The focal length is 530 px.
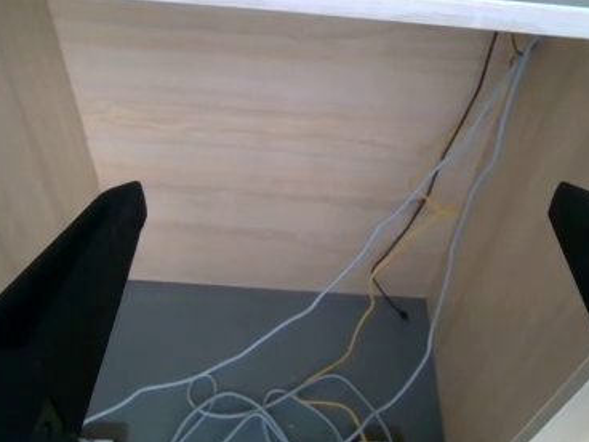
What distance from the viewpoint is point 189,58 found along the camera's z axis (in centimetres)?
90.5

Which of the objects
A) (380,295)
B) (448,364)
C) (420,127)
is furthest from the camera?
(380,295)

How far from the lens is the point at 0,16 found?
0.739 meters

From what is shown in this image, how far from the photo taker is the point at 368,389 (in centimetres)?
119.3

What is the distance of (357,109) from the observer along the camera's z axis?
95.5 cm

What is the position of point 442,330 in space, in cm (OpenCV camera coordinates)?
(33.6, 24.8, 119.1)

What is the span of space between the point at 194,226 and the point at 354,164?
396 millimetres

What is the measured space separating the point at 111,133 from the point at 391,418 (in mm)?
827

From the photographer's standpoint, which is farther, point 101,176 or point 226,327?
point 226,327

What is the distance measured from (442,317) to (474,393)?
9.13 inches

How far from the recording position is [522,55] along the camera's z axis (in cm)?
82.4

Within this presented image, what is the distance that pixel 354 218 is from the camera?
3.798ft

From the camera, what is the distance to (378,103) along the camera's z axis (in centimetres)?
94.4

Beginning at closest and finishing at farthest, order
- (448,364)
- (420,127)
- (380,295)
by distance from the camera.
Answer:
(420,127), (448,364), (380,295)

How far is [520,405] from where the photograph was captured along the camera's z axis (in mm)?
805

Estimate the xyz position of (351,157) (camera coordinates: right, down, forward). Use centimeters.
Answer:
(11.4, -12.1, 103.7)

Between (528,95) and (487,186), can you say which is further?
(487,186)

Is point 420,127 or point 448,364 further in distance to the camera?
point 448,364

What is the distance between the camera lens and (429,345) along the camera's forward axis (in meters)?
1.253

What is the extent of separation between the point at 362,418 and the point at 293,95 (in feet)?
2.293

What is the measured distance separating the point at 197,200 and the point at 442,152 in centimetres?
51.2

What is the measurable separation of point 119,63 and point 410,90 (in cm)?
50.0

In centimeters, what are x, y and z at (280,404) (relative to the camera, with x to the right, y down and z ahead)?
(-2.6, 40.2, 117.1)
